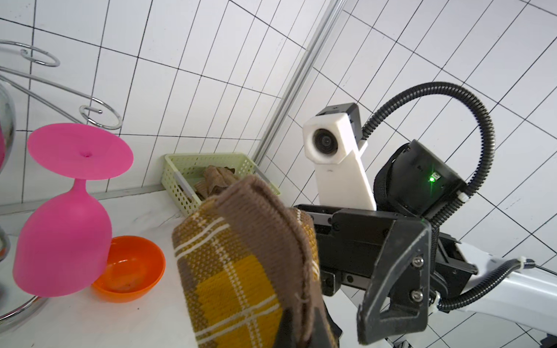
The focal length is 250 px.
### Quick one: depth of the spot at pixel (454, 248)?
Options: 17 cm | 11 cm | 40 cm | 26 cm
26 cm

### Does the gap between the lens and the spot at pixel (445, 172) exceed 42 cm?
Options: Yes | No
No

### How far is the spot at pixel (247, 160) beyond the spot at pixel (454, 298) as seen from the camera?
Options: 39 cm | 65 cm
65 cm

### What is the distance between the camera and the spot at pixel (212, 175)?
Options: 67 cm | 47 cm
67 cm

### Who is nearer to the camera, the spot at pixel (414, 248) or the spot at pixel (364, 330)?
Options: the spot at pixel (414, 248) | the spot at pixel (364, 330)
the spot at pixel (364, 330)

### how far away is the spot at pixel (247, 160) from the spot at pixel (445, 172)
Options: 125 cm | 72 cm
72 cm

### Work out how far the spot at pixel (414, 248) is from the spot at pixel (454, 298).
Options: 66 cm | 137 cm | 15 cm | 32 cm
15 cm

